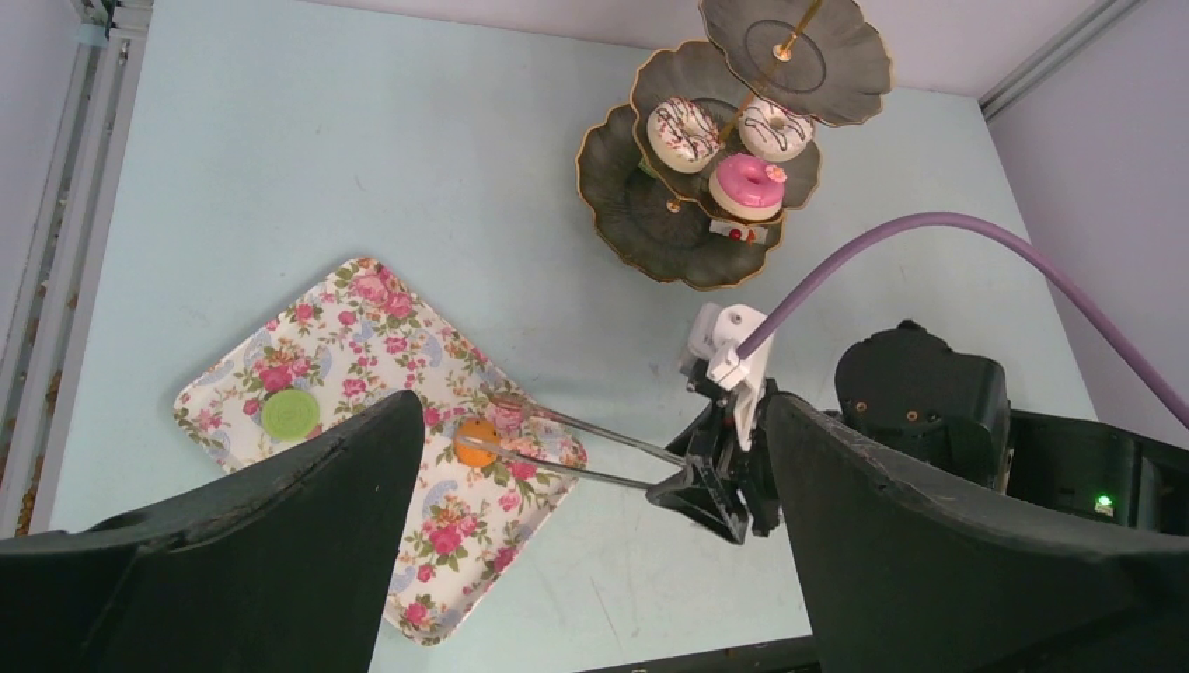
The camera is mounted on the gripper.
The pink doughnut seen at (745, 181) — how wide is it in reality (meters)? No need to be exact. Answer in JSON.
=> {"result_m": 0.07}
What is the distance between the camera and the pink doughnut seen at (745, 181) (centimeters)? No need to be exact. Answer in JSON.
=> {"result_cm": 54}
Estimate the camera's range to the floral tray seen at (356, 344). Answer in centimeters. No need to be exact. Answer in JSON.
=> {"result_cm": 55}
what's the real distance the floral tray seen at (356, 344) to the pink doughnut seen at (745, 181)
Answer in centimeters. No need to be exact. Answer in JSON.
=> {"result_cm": 38}
